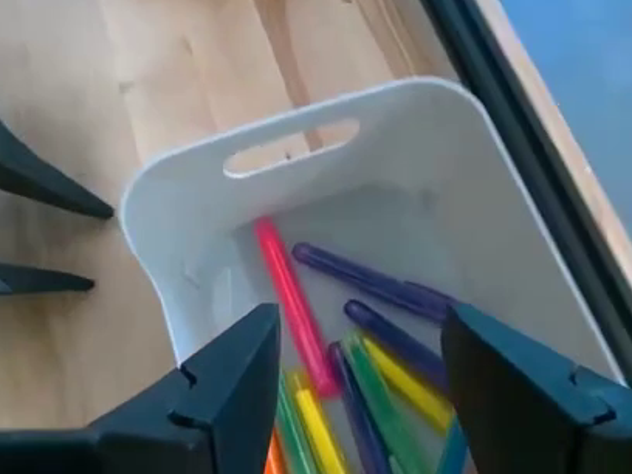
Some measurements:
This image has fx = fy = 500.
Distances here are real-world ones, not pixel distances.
**How far is the point at (54,84) from the point at (61,262)?**
10.5 cm

**How far does the camera sit from the point at (54,84)?**
28.0 cm

**When you look at this photo, can you tell me which of the two, the point at (473,203) or the point at (61,262), is positioned farther away from the camera that took it?**
the point at (61,262)

